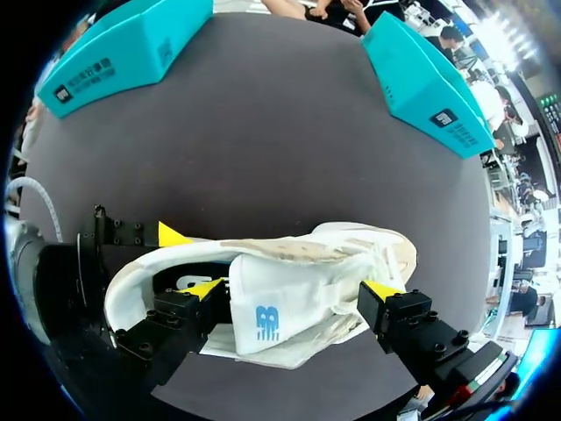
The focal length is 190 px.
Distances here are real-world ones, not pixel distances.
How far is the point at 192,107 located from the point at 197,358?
32.3 centimetres

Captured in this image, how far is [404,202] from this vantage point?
25.8 cm

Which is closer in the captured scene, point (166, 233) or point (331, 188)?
point (166, 233)

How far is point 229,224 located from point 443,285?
1.395 feet

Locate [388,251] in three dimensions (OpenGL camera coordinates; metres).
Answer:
(0.084, -0.031, -0.145)

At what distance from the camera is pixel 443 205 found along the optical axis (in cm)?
29.5

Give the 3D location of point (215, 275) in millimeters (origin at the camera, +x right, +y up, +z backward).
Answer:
(-63, -49, -135)

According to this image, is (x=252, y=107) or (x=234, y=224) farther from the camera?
(x=252, y=107)

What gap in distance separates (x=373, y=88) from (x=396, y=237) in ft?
1.007

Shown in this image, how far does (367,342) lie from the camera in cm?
21.4

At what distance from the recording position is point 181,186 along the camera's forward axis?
0.178 metres

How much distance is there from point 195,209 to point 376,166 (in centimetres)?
24.9

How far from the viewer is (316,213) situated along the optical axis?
21.5 cm

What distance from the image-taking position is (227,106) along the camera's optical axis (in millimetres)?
201

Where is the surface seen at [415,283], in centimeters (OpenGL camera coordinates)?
(20.7, -11.5, -24.9)

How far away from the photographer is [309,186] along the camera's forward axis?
8.55 inches

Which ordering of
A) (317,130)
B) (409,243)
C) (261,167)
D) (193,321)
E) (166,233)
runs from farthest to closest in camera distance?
(317,130)
(261,167)
(409,243)
(166,233)
(193,321)

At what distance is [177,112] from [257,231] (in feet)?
0.635

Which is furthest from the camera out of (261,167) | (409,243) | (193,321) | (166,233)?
(261,167)

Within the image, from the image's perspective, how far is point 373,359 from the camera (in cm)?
21.5

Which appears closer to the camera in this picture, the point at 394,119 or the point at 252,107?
the point at 252,107

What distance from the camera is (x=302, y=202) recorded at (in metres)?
0.212
